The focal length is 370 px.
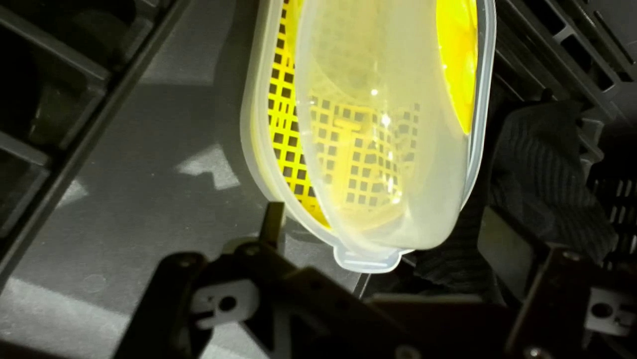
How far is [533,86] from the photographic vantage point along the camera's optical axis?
0.422 metres

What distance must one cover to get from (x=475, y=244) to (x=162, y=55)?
248mm

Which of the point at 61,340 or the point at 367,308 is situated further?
the point at 61,340

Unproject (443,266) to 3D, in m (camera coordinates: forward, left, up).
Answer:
(0.277, -0.094, -0.066)

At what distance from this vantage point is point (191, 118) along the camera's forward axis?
0.814ft

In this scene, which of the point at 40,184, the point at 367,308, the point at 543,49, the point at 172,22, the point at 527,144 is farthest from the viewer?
the point at 543,49

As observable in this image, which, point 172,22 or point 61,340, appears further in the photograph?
point 172,22

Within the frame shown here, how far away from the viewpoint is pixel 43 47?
0.206m

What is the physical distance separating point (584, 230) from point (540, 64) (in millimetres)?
195

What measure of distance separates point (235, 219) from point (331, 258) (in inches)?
3.38

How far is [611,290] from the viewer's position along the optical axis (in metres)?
0.112

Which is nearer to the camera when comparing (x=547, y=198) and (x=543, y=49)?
(x=547, y=198)

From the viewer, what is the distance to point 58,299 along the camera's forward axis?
0.701ft

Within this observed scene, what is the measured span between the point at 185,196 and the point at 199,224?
0.070ft

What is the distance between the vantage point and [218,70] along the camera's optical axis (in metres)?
0.257

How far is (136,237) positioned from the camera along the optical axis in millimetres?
232

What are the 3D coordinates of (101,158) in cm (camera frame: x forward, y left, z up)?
(22.3, 13.3, 1.3)

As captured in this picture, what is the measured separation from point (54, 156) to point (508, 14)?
43.5 centimetres

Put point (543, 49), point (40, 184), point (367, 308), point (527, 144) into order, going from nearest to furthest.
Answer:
1. point (367, 308)
2. point (40, 184)
3. point (527, 144)
4. point (543, 49)

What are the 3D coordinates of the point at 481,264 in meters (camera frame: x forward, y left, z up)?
(0.247, -0.110, -0.057)

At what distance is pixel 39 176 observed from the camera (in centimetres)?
21.4

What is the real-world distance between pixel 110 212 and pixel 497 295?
0.248m

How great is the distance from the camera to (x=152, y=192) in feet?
0.776
